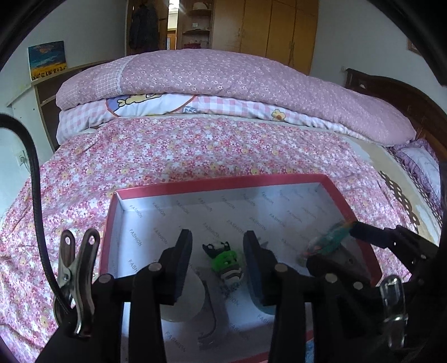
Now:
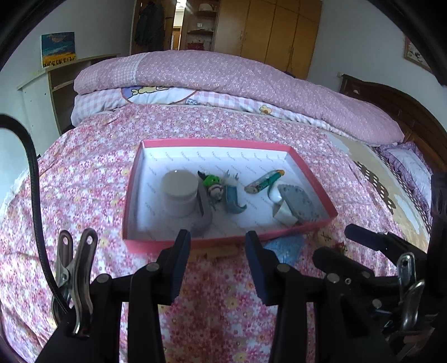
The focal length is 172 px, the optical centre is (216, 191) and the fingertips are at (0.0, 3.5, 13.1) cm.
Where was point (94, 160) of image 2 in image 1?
[62, 215]
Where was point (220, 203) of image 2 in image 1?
[238, 289]
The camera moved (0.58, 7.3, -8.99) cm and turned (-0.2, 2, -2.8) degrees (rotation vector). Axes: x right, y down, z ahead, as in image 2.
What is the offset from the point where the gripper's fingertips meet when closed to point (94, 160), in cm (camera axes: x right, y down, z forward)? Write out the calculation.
Match in image 1: (62, 215)
Lens distortion: too large to triangulate
Depth ≈ 23.6 cm
Right of the camera ≈ -20.9 cm
Down from the camera ≈ -5.2 cm
From the fingertips = (right, down, depth) - fingertips = (-20.9, -5.2, 23.6) - (0.0, 3.5, 13.1) = (-20.9, -8.7, 10.5) cm
Between the fingers? no
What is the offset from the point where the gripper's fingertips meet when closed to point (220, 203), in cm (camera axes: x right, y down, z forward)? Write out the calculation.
Match in image 1: (238, 289)
Lens distortion: too large to triangulate
Depth ≈ 22.5 cm
Right of the camera = (x - centre x) · depth / focal length = (220 - 216) · 22.5 / 172 = 0.5 cm
Down from the camera = (y - centre y) · depth / focal length = (203 - 191) · 22.5 / 172 = 1.6 cm
From the fingertips = (right, down, depth) - fingertips = (0.5, 1.6, 22.5) - (0.0, 3.5, 13.1) = (0.5, -1.9, 9.4) cm
Between the fingers? no
